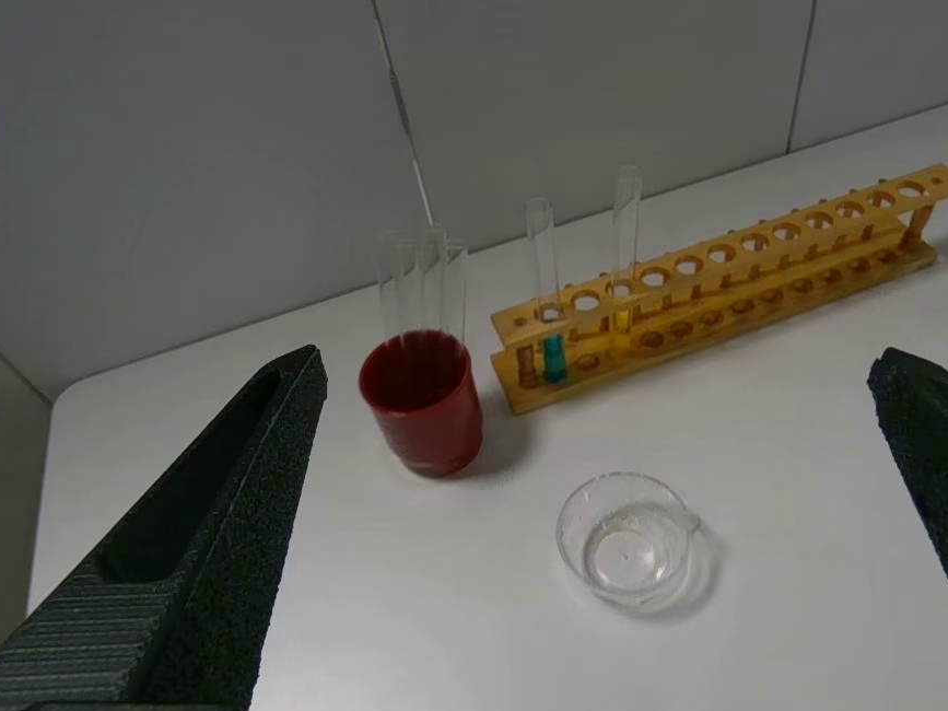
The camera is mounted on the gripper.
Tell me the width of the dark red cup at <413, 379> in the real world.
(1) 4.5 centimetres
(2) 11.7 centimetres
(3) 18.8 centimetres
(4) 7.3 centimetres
(4)
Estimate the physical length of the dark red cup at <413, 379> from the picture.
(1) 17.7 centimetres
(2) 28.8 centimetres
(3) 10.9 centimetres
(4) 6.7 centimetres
(3)
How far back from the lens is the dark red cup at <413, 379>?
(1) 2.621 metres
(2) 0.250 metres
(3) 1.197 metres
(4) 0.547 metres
(4)
